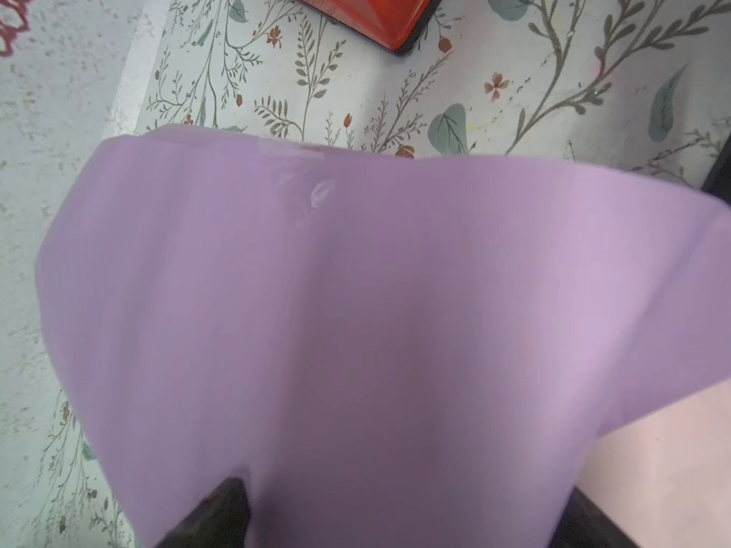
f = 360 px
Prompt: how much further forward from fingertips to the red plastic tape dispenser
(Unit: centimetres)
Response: 13.2cm

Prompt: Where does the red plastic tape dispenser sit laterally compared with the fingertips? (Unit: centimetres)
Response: 0.9cm to the left

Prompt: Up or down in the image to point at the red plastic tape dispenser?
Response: up

